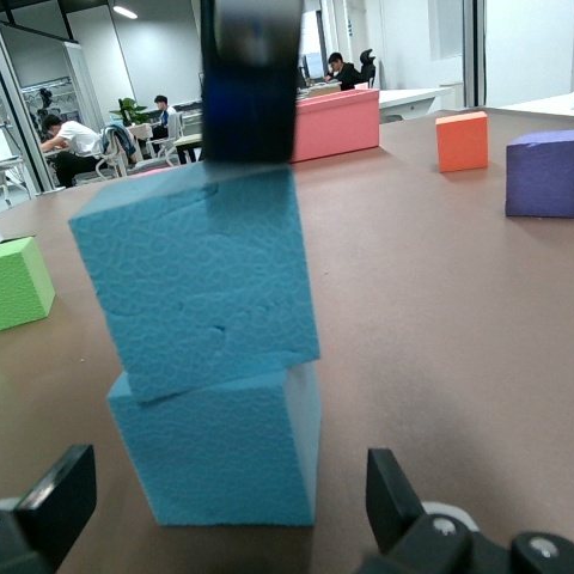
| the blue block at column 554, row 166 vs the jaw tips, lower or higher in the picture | higher |
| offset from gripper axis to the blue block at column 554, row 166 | right: 24.1 cm, up: 13.2 cm |
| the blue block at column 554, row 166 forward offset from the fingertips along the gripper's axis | 21.4 cm |
